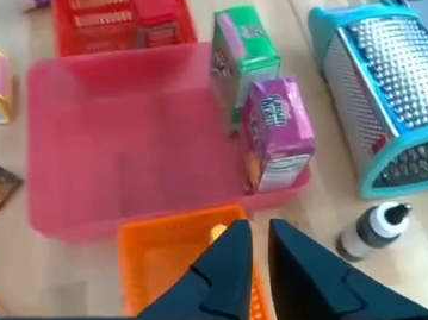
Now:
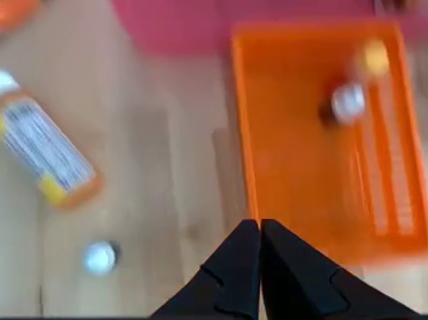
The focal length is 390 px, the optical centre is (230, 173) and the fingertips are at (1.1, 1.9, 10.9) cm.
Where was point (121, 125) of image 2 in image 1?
[47, 300]
